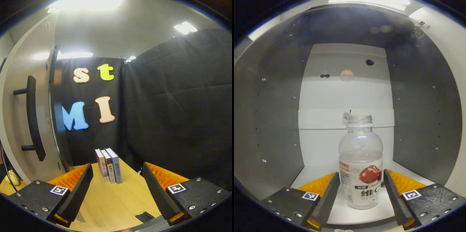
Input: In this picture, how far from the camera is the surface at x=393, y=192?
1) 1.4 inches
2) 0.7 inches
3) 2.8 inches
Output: 3) 2.8 inches
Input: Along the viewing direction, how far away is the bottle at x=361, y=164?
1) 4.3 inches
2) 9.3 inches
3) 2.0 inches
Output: 1) 4.3 inches
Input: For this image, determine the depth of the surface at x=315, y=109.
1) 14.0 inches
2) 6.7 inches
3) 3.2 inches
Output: 1) 14.0 inches
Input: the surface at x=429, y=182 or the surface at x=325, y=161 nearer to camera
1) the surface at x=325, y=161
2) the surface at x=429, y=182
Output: 2) the surface at x=429, y=182
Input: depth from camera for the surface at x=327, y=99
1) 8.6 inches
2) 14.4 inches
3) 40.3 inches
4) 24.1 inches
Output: 2) 14.4 inches
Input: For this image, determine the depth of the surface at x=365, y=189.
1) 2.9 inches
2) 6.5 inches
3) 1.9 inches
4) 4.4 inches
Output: 4) 4.4 inches
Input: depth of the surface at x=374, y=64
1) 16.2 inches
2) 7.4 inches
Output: 1) 16.2 inches
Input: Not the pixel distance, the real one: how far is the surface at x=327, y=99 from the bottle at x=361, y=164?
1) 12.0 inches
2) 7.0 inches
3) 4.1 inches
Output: 1) 12.0 inches
